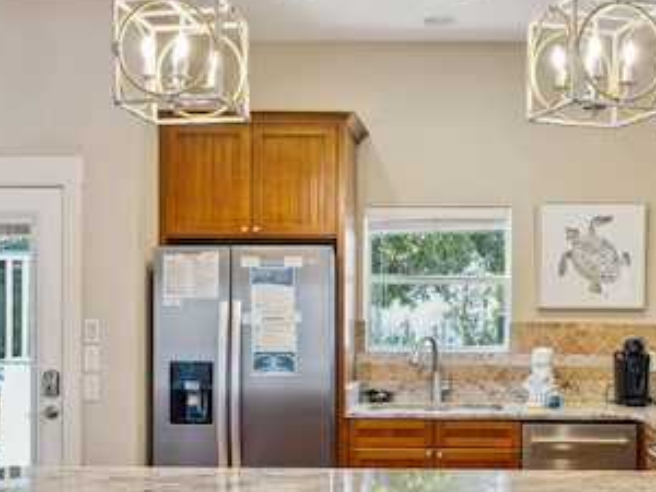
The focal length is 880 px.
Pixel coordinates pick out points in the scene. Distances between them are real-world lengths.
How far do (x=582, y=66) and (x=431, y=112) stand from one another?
3048mm

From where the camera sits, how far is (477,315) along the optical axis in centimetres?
521

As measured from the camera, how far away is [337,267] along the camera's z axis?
182 inches

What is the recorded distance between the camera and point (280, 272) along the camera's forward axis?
4.53 metres

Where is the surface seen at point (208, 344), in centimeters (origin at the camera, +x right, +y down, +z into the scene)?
(-59, 50, 451)

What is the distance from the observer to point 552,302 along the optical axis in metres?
5.07

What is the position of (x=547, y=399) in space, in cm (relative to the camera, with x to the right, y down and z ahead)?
(122, 85, 474)

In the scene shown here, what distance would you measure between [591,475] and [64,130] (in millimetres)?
3243

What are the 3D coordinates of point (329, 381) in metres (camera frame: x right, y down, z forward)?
(0.01, 0.69, 4.46)

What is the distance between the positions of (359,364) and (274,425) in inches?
35.9

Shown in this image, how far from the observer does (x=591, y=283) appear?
5.04m

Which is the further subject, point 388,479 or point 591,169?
point 591,169

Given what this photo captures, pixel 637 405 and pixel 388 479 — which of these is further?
pixel 637 405

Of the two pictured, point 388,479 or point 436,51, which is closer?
point 388,479

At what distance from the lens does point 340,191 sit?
15.4 ft

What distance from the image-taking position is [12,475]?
9.41 ft

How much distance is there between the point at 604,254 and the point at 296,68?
2137mm

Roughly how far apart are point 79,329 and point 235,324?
78 centimetres

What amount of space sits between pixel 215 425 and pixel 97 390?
616mm

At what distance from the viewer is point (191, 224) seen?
15.7 ft

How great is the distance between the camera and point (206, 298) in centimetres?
454
